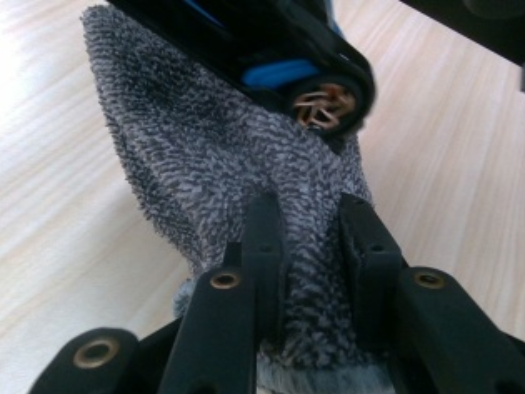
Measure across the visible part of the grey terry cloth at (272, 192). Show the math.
Actual span ≈ 7.3 cm
Endpoints: (159, 231), (358, 164)
Span in the image = sqrt((358 - 159)^2 + (231 - 164)^2) = 210 px
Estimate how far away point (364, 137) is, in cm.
24.0
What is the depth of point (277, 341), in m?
0.08
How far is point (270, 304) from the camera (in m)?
0.08
